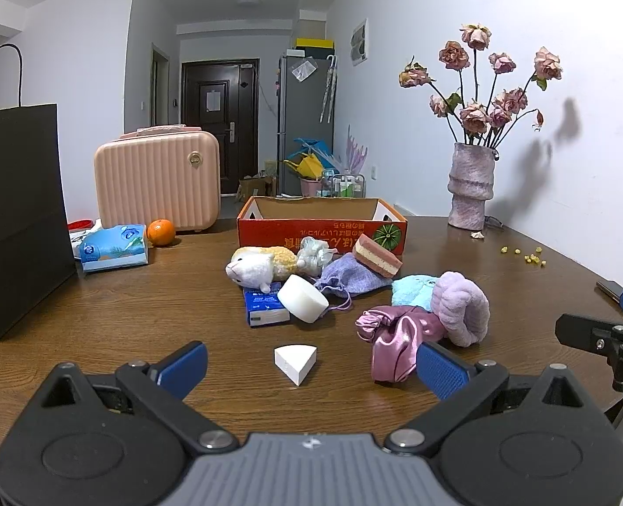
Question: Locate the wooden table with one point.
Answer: 139,303

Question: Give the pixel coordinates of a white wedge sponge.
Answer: 296,362

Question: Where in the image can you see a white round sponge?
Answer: 302,298

